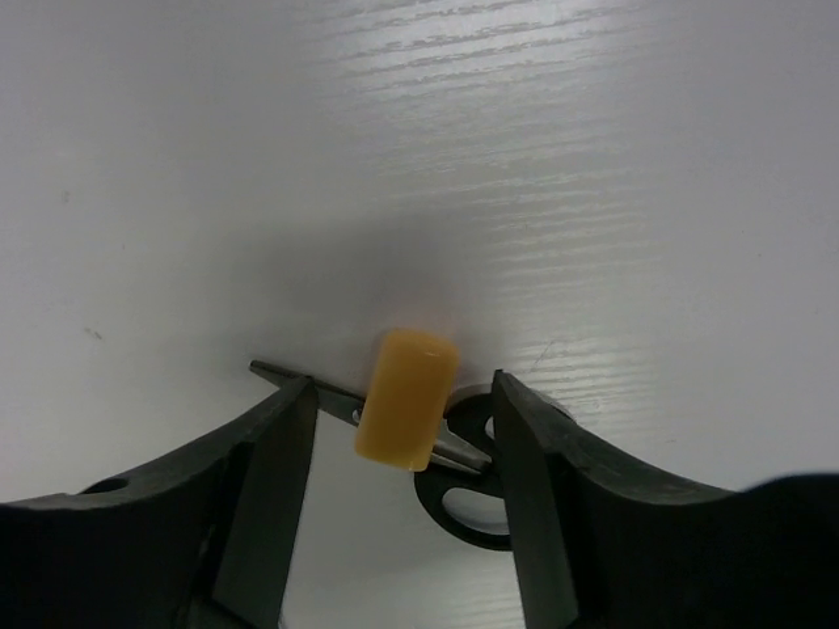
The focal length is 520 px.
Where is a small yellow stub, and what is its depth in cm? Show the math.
Pixel: (414, 372)
Edge pixels: (389, 463), (426, 333)
Apparent size = sqrt((426 - 389)^2 + (463 - 333)^2) = 135 px
Actual size: about 4.3 cm
Distance = focal length * actual size / apparent size = 520 * 4.3 / 135 = 16.6 cm
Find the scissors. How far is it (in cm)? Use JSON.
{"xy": [464, 455], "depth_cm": 18.1}
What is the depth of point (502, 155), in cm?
15.5
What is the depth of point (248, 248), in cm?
16.1
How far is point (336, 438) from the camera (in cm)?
18.2
